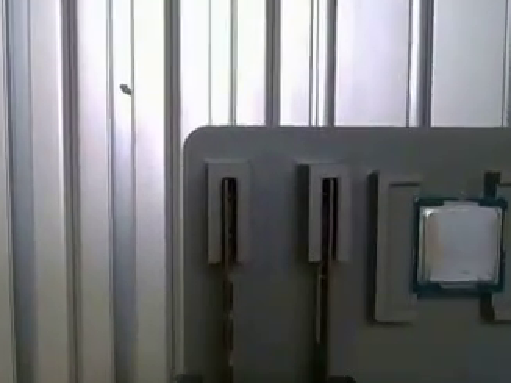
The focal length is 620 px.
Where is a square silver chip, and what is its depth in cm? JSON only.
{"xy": [460, 254], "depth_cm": 23.3}
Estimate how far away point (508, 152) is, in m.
0.241
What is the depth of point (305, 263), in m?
0.240
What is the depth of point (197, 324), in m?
0.243
